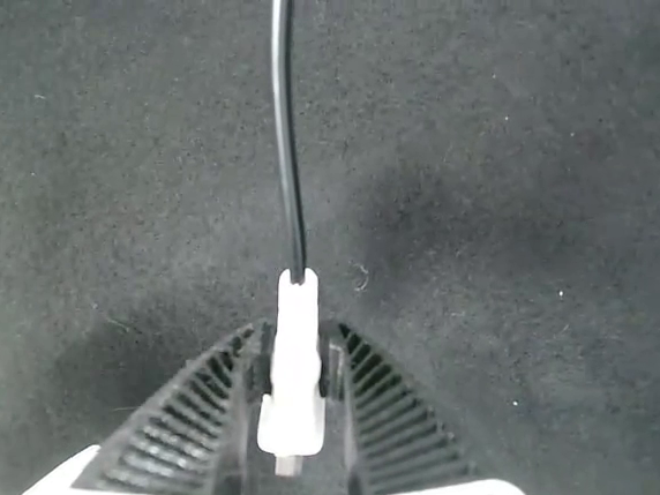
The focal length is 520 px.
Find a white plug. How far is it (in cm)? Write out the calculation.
Pixel: (292, 412)
Edge pixels: (288, 475), (298, 284)
Size in pixels = √((298 − 288)² + (475 − 284)²) = 191 px
Actual size ≈ 4.5 cm
Distance = focal length × actual size ÷ size in pixels = 520 × 4.5 ÷ 191 = 12.3 cm
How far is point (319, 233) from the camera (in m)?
0.174
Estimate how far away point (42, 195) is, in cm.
19.9
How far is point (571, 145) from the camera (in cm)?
15.5
